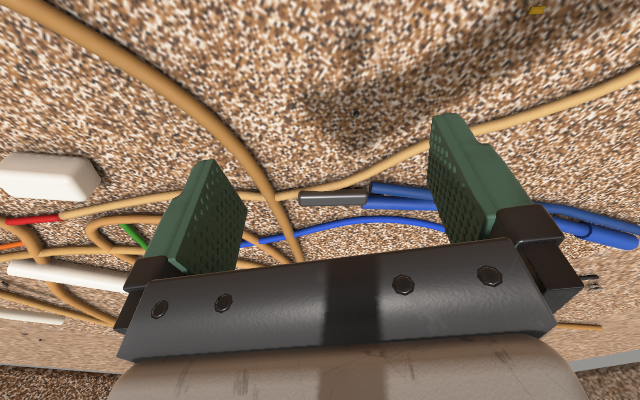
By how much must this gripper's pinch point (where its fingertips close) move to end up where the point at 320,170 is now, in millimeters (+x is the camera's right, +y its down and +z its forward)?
(-2, -38, 358)

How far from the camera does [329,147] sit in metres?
0.451

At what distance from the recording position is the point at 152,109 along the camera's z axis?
397 millimetres

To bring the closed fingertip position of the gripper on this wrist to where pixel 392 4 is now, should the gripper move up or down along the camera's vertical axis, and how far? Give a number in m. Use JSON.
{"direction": "up", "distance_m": 0.204}

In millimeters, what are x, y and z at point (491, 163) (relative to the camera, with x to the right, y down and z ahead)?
(53, -11, 85)

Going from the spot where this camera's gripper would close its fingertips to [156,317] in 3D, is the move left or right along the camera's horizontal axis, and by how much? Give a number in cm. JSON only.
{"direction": "left", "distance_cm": 4.4}

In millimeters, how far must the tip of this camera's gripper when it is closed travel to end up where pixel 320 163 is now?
349

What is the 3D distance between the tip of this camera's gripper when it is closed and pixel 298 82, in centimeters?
28.1

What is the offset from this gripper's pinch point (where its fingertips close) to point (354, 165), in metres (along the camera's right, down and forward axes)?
(0.058, -0.046, 0.350)

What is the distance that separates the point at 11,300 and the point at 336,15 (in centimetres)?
121.8

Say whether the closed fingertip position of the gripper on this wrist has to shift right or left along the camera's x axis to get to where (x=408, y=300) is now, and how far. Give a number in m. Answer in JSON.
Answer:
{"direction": "right", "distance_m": 0.016}

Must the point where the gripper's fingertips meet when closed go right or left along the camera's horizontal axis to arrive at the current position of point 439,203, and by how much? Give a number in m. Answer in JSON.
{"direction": "right", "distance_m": 0.049}

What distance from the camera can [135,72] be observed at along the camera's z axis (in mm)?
333

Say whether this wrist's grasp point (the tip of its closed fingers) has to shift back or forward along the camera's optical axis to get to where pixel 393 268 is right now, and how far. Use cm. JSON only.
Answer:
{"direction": "back", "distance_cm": 6.7}

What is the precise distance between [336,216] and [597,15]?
0.466m

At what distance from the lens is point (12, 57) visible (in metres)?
0.342

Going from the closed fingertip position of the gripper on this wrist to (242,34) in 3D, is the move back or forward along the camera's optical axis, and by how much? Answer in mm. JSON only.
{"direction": "forward", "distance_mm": 195}

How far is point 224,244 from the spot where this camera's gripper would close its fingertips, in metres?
0.057

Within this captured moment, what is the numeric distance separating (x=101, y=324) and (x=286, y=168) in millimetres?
1054

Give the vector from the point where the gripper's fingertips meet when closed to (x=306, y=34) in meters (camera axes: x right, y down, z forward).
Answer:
(-0.019, -0.183, 0.196)
